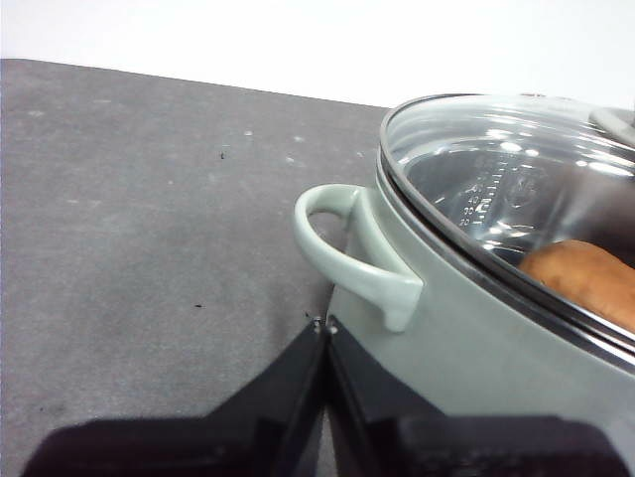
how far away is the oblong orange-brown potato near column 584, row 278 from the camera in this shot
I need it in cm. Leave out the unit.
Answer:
24.9
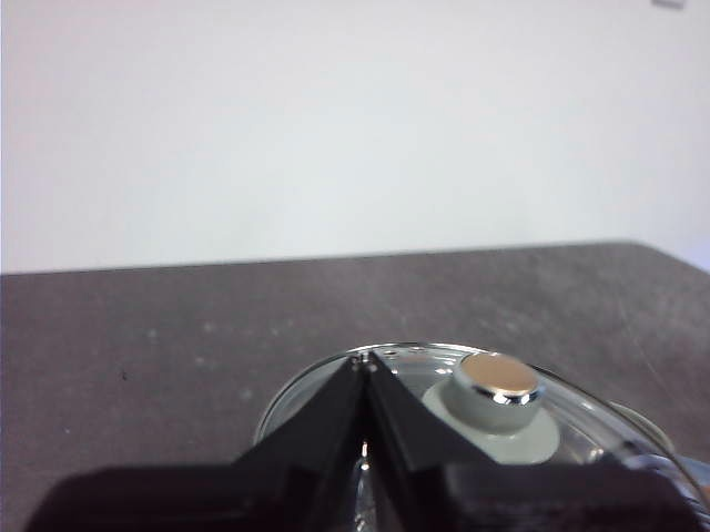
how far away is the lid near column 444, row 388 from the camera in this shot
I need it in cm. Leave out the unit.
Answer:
26.1
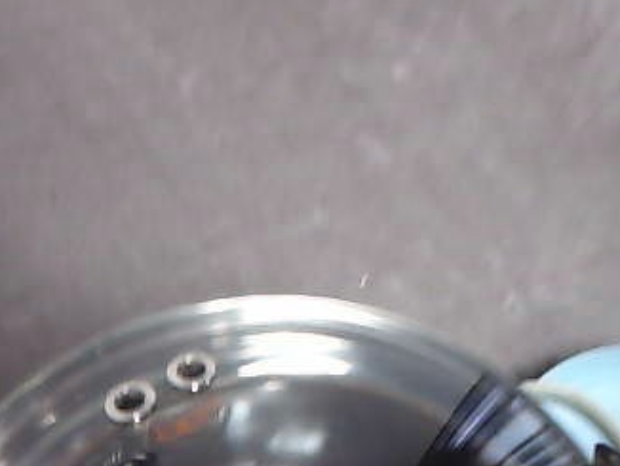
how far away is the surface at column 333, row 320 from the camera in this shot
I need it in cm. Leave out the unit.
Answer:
33.3
